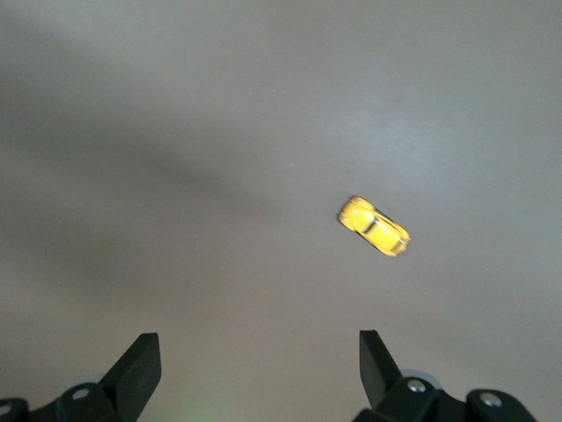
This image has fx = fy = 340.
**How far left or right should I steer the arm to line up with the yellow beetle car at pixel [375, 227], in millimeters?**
right by 143

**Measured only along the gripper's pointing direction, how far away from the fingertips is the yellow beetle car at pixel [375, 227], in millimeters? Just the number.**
314

